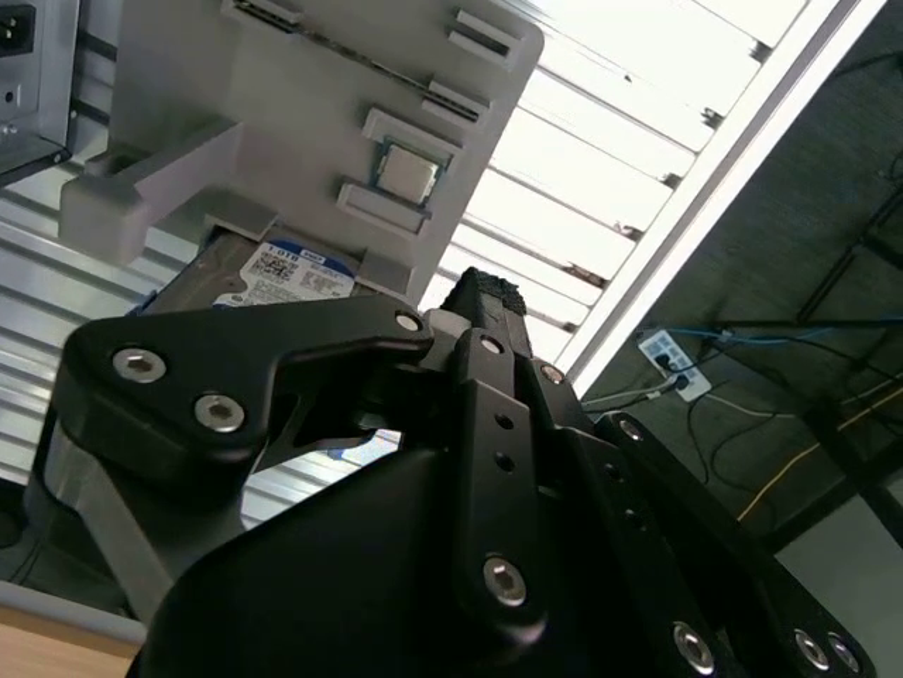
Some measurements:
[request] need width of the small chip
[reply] Around 3.3 centimetres.
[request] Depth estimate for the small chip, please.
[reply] Around 33.4 centimetres.
